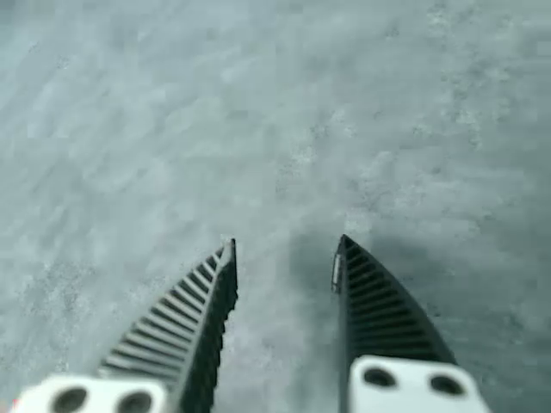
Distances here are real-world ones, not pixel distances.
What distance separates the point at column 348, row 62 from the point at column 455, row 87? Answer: around 38 mm
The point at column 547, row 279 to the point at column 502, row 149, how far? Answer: around 44 mm
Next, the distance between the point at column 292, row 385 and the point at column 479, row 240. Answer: around 80 mm
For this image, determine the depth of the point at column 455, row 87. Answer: around 135 mm
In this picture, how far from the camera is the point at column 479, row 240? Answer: around 127 mm
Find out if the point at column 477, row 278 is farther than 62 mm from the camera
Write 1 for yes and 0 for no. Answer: 1
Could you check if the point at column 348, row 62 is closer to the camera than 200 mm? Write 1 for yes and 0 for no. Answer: 1
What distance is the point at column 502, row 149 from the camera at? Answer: around 130 mm
